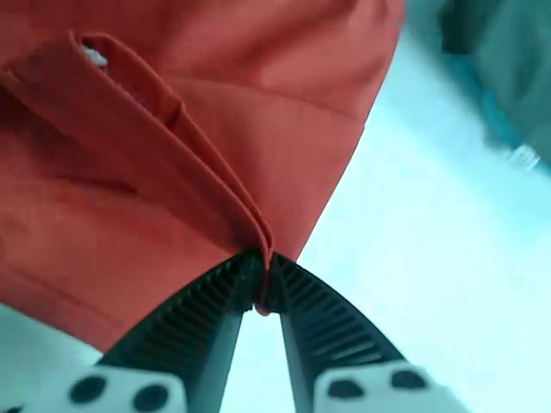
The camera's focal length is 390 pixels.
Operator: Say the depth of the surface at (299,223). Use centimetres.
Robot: About 18.7cm
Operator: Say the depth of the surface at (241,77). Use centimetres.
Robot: About 17.5cm
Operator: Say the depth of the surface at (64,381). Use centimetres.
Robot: About 7.2cm
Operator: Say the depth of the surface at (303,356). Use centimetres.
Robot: About 8.6cm
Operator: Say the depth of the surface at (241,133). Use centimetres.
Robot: About 17.6cm
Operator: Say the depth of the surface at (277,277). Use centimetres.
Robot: About 11.9cm
